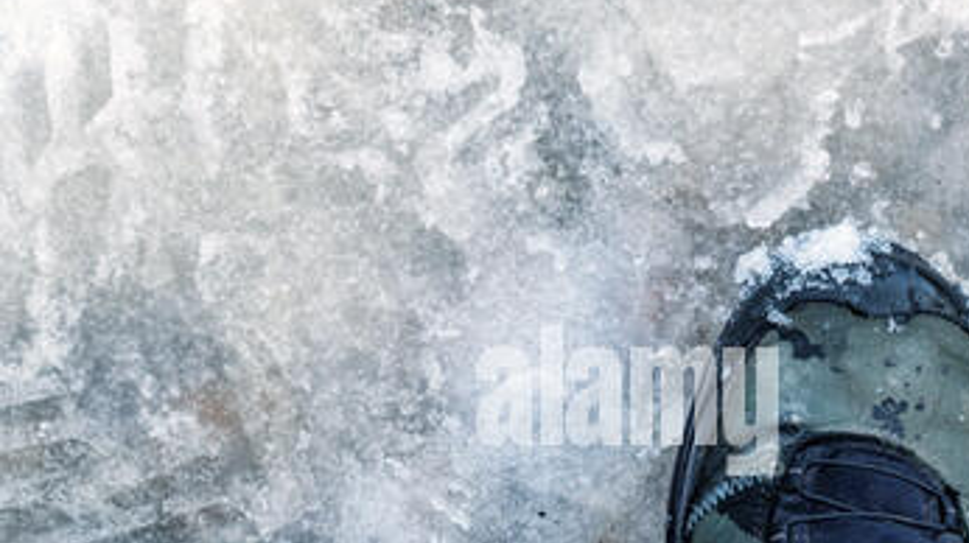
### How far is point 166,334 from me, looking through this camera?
About 575 millimeters.

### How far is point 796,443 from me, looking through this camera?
About 561 millimeters.

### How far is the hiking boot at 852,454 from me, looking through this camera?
About 555 millimeters.

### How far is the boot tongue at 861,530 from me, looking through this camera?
About 536 millimeters.

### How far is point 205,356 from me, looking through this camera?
About 577 millimeters.

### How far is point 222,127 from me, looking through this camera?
About 565 millimeters.

